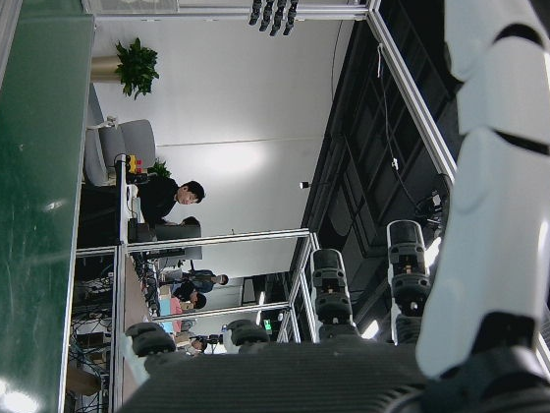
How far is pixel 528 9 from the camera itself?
113 millimetres

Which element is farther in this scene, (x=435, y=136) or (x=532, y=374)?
(x=435, y=136)

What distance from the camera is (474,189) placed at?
10.0 cm

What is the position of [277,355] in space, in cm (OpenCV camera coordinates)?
(0.1, 3.5, 10.6)

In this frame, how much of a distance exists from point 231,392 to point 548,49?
0.354 ft

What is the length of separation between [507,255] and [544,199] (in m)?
0.015

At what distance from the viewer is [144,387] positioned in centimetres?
9.6

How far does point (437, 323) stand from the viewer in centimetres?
9.7

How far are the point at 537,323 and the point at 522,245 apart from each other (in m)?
0.016

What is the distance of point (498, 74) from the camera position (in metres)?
0.107

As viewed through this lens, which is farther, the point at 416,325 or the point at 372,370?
the point at 416,325

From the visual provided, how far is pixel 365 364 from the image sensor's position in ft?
0.340

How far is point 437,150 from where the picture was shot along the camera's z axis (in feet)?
3.622

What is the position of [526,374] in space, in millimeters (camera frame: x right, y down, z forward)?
(46, 31, 82)

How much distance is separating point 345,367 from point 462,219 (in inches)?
1.68

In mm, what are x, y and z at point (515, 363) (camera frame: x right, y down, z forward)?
(44, 29, 82)

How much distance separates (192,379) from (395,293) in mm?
137

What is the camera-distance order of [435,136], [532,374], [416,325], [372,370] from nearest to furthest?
[532,374]
[372,370]
[416,325]
[435,136]

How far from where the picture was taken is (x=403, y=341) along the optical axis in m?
0.189

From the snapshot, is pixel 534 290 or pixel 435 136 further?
pixel 435 136

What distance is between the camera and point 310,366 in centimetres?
10.3

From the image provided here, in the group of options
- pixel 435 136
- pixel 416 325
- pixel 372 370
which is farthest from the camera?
pixel 435 136
